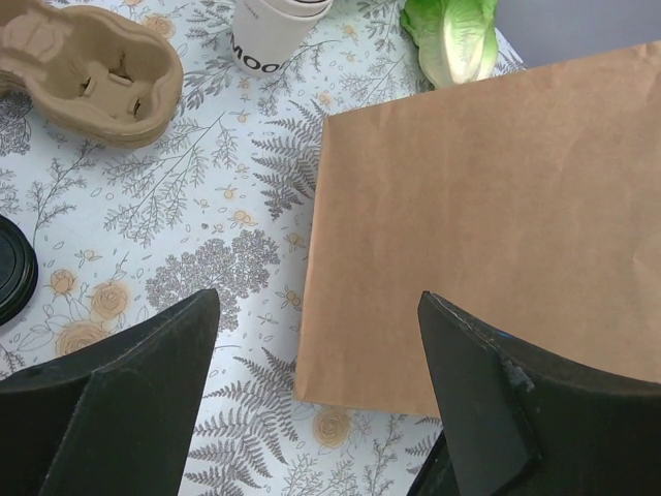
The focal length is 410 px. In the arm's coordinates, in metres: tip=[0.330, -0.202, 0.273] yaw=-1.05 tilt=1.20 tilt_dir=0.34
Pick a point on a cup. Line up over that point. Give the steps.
Cup: at (270, 28)
Going straight down, the gripper lands at: (208, 340)
Offset right in the picture ≈ 0.017 m
Offset up in the picture ≈ 0.274 m
Picture right, in the arm's axes = (cos(yaw), sin(yaw)) = (cos(-1.05), sin(-1.05)) = (0.498, -0.867)
Picture up, in the arm's axes = (-sin(yaw), cos(yaw)) = (0.867, 0.498)
Move = offset right × picture right + offset up × picture up = 0.017 × (0.498, -0.867) + 0.274 × (0.867, 0.498) = (0.246, 0.122) m
Goal = tip + move = (0.330, -0.202) + (0.246, 0.122) = (0.576, -0.080) m
Length of the move = √(0.246² + 0.122²) = 0.275 m
Lined up already (within 0.02 m)? 0.275 ≥ 0.02, so no
